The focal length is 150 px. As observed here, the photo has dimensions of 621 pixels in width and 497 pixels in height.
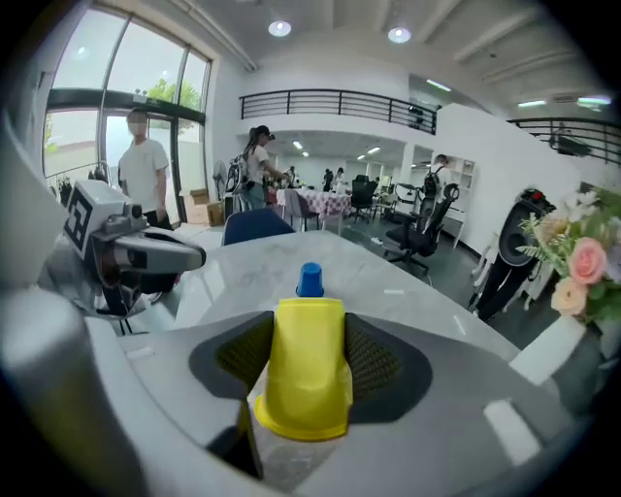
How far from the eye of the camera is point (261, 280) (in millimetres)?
407

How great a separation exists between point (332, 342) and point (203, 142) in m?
4.735

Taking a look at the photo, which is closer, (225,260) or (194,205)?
(225,260)

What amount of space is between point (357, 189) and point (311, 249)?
3.420m

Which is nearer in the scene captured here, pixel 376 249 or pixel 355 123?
pixel 376 249

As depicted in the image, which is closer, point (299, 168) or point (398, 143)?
point (398, 143)

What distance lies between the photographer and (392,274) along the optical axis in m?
0.457

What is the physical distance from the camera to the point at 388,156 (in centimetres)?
535.4

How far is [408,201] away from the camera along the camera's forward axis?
3.399 metres

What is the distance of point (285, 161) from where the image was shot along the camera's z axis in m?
5.738

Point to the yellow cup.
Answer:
(306,374)

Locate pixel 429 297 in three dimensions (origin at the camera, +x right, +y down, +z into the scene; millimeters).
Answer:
(352, 167, 350)

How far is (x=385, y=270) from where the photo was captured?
0.479 metres

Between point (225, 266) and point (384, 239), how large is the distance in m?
2.738

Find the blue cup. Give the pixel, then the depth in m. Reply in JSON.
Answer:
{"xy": [310, 280], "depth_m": 0.333}

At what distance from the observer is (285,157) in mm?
5645

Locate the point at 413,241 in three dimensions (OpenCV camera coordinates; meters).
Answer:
(1.139, -0.003, 1.429)

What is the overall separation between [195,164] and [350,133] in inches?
170.32

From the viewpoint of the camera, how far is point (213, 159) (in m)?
3.068
